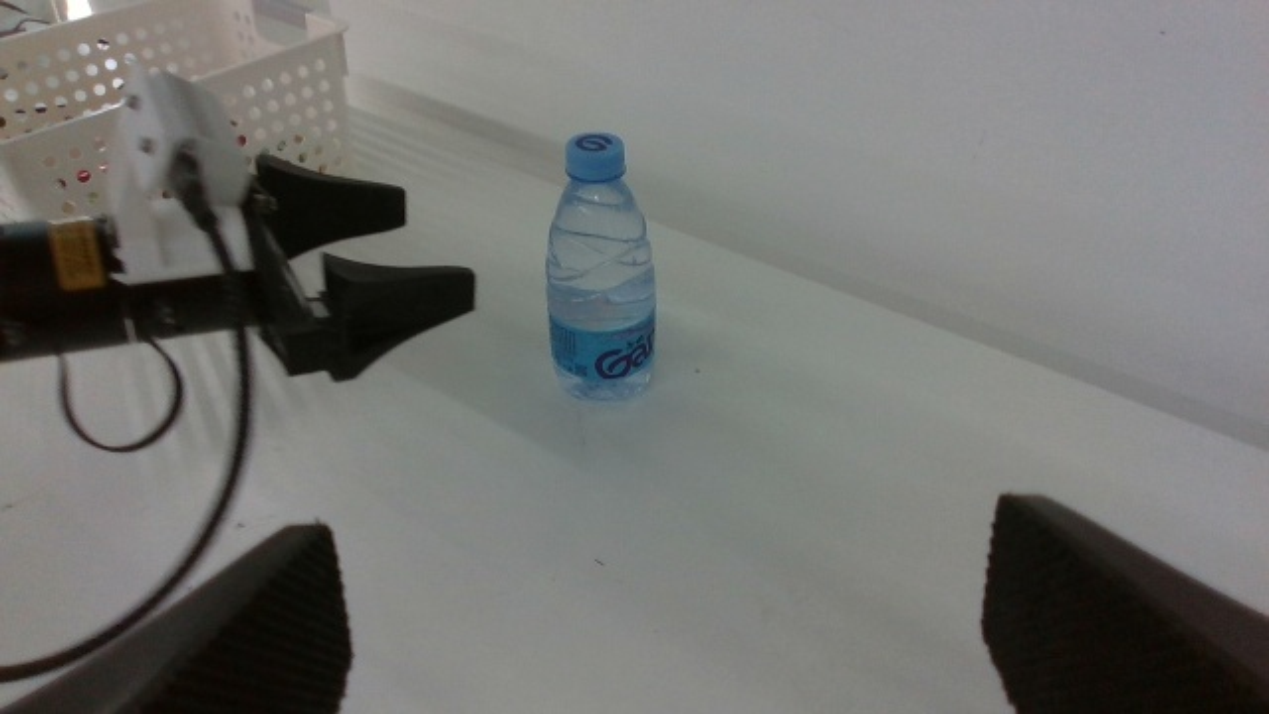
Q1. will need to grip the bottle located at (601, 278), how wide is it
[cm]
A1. approximately 6.1 cm

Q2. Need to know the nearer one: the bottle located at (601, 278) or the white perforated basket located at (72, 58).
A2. the bottle

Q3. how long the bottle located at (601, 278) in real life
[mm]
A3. approximately 164 mm

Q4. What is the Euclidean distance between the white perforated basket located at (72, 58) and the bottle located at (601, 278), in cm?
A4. approximately 48.9 cm

